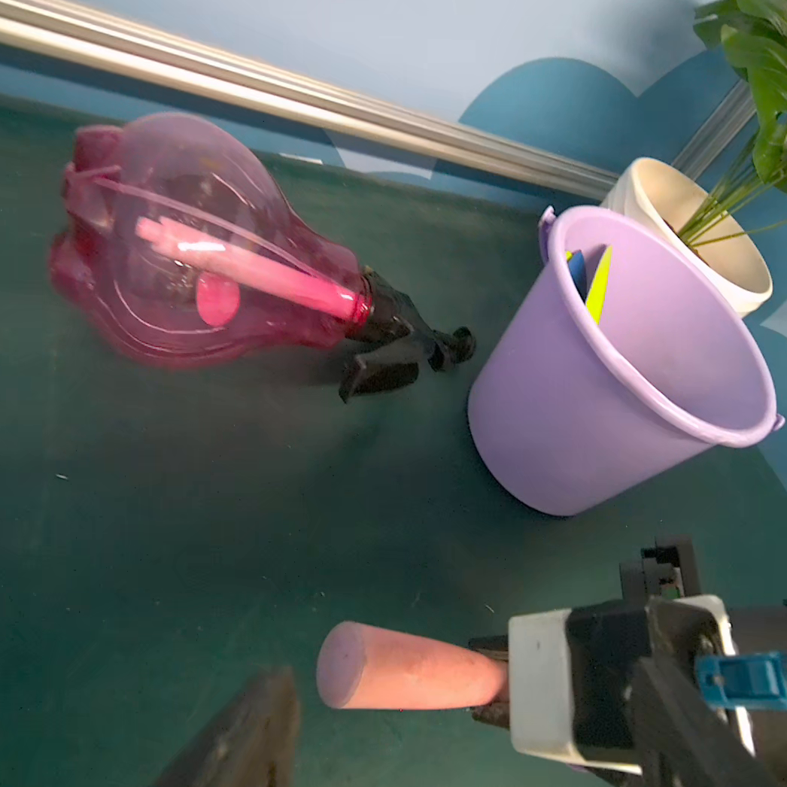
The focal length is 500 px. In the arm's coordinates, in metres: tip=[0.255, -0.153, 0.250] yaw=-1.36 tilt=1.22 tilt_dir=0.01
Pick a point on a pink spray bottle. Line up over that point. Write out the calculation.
Pink spray bottle: pixel (189, 261)
Spot straight below the gripper: (246, 777)
Offset right in the picture ≈ -0.102 m
Offset up in the picture ≈ 0.203 m
Picture right, in the arm's axes = (cos(yaw), sin(yaw)) = (cos(-1.36), sin(-1.36)) = (0.209, -0.978)
Picture up, in the arm's axes = (-sin(yaw), cos(yaw)) = (0.978, 0.209)
Move = offset right * picture right + offset up * picture up = -0.102 * (0.209, -0.978) + 0.203 * (0.978, 0.209) = (0.177, 0.142) m
Target = tip + move = (0.255, -0.153) + (0.177, 0.142) = (0.432, -0.011) m
Distance to move = sqrt(0.177^2 + 0.142^2) = 0.227 m
Lined up already (within 0.02 m)? 0.227 >= 0.02, so no
